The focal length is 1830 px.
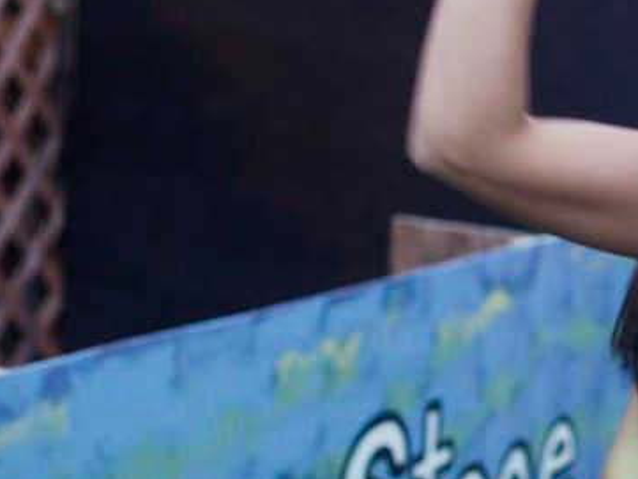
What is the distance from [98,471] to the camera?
258 centimetres

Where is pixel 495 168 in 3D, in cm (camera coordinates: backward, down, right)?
(-126, -5, 12)

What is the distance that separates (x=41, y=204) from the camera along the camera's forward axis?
5736 millimetres

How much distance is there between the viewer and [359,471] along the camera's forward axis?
3056 mm

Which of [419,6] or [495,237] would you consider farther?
[419,6]

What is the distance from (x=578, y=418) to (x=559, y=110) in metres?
1.06

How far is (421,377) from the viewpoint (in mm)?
3170

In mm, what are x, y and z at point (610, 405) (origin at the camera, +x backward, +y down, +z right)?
(-3767, 346, 604)

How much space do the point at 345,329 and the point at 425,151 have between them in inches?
68.1

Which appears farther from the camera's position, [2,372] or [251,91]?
[251,91]

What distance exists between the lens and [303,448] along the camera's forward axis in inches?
116

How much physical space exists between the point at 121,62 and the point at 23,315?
83cm

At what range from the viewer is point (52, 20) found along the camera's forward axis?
561 centimetres

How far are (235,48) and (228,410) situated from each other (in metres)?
2.63

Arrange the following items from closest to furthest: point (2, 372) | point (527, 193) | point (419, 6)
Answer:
point (527, 193) < point (2, 372) < point (419, 6)

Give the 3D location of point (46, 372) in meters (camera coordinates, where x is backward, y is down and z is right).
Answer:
(-2.47, 0.17, -0.36)

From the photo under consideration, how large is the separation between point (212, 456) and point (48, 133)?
3.04m

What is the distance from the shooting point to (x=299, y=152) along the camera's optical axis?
5191mm

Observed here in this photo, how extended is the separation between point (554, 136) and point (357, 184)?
380 centimetres

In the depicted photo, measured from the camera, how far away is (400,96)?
16.2 feet

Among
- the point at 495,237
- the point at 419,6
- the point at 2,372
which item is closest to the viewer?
the point at 2,372

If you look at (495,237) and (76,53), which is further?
(76,53)

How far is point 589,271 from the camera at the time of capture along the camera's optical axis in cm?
366
